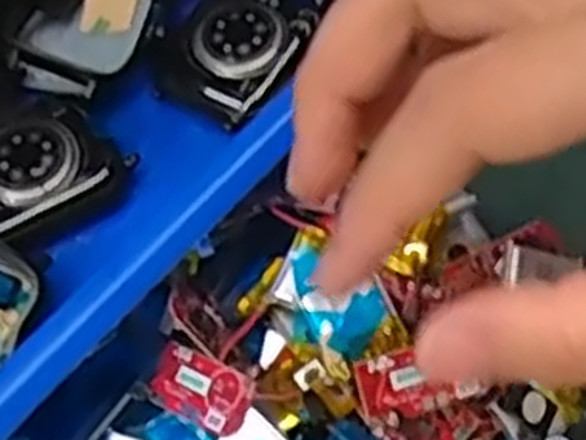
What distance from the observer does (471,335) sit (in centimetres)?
18.6

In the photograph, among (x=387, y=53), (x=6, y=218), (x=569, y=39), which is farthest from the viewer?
(x=6, y=218)

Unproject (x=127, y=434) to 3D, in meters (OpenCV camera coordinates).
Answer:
(-0.038, 0.049, 0.247)

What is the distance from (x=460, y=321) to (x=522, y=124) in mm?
36

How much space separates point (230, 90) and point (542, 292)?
11.9cm

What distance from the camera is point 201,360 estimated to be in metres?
0.24

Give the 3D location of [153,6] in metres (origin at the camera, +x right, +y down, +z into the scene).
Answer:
(-0.038, -0.058, 0.299)

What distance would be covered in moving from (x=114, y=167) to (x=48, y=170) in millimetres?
16

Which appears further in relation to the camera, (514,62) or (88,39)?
(88,39)

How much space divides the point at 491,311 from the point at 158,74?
13.0 centimetres

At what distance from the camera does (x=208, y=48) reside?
0.921 feet

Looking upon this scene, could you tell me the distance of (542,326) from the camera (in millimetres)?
182

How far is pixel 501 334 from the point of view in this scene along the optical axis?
0.604 feet

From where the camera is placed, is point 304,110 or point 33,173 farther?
point 33,173

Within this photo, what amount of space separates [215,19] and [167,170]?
0.137ft

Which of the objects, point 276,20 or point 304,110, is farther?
point 276,20

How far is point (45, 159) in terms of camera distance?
26.6 cm

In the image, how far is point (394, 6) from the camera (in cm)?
19.1

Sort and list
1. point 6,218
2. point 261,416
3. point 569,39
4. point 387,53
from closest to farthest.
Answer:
point 569,39, point 387,53, point 261,416, point 6,218

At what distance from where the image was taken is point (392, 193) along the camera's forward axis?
0.18m

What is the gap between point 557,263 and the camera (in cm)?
24.1

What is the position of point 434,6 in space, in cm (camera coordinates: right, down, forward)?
(2.5, -3.7, 19.0)
